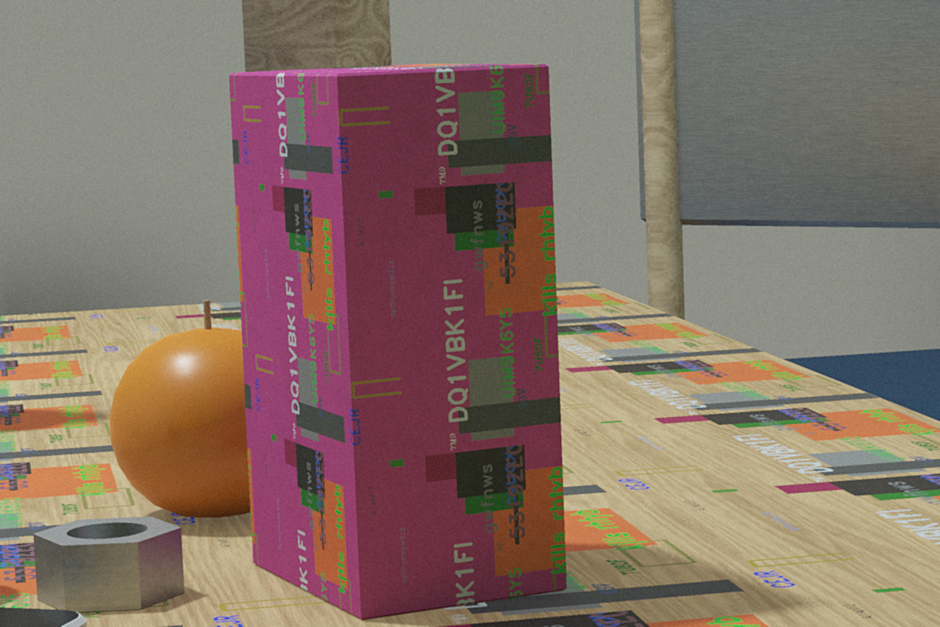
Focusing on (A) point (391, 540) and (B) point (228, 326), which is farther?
(B) point (228, 326)

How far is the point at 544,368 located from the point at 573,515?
13.3 cm

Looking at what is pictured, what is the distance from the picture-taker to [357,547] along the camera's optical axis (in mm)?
705

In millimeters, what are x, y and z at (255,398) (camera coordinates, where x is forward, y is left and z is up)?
(772, 66, -26)

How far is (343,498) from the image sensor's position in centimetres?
71.2

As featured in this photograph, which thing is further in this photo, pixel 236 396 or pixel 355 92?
pixel 236 396

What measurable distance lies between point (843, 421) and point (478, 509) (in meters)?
0.33

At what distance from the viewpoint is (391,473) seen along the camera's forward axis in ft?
2.32

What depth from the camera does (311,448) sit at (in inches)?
28.81

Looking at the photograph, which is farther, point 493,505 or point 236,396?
point 236,396

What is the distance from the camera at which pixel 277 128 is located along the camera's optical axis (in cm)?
73.4

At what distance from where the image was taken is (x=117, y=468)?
0.97 metres

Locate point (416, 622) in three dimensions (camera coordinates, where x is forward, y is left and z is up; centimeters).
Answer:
(70.3, 1.5, -8.8)

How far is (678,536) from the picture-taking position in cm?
80.6

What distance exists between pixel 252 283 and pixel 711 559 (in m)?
0.17

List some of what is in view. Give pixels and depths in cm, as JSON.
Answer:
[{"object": "nut", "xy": [109, 564], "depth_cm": 72.9}]

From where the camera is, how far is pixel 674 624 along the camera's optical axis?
69.0 centimetres

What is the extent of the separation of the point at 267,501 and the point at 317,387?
6.3 centimetres
